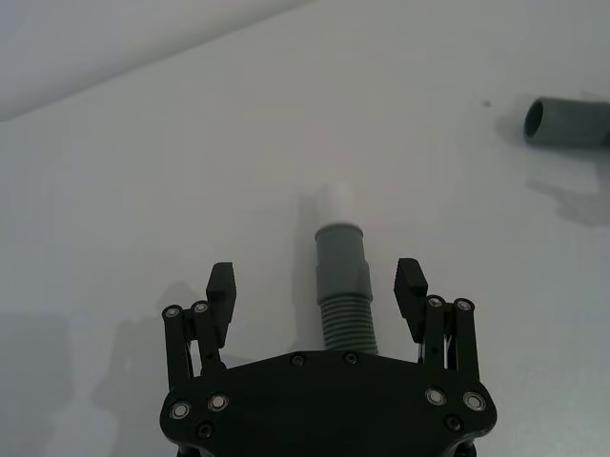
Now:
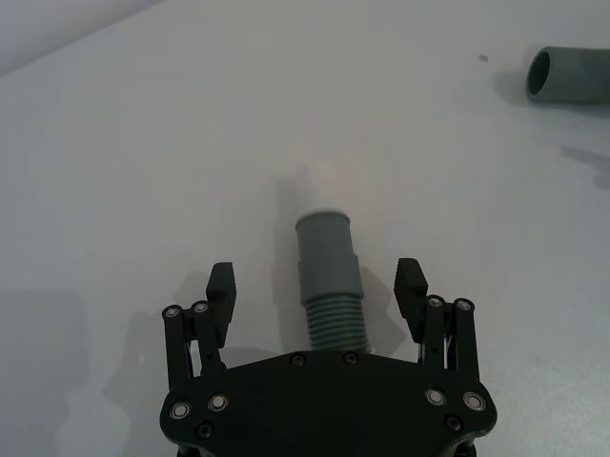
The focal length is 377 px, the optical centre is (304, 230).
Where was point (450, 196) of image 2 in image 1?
[453, 219]
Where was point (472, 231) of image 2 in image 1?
[472, 251]
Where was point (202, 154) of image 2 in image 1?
[235, 172]
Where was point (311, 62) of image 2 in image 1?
[333, 100]
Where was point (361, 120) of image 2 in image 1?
[376, 150]
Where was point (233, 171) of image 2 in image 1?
[261, 188]
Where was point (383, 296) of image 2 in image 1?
[390, 302]
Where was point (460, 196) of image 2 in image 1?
[462, 220]
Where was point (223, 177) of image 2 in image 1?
[252, 192]
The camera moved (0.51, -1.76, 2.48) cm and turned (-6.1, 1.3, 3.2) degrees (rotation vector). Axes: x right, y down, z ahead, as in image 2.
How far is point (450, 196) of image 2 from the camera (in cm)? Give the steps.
Match in image 1: (453, 219)
Lens distortion: small
With the camera's turn undone = (453, 219) rotated by (6.1, -1.3, -3.2) degrees = (443, 171)
Disparity in y = 171 - 196 = -25 px
Pixels from centre = 171 - 230 = -59 px
Depth = (focal length * move down - pixels from centre * move ahead) / disparity = (377 * (-1.76) - (-59) * 2.48) / (-25) = (-663.52 - (-146.32)) / (-25) = -517.2 / (-25) = 20.7 cm
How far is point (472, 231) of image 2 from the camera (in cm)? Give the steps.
Match in image 1: (472, 251)
Lens distortion: small
With the camera's turn undone = (472, 251) rotated by (6.1, -1.3, -3.2) degrees = (462, 202)
Disparity in y = 202 - 231 = -29 px
Pixels from centre = 202 - 230 = -28 px
Depth = (focal length * move down - pixels from centre * move ahead) / disparity = (377 * (-1.76) - (-28) * 2.48) / (-29) = (-663.52 - (-69.44)) / (-29) = -594.08 / (-29) = 20.5 cm
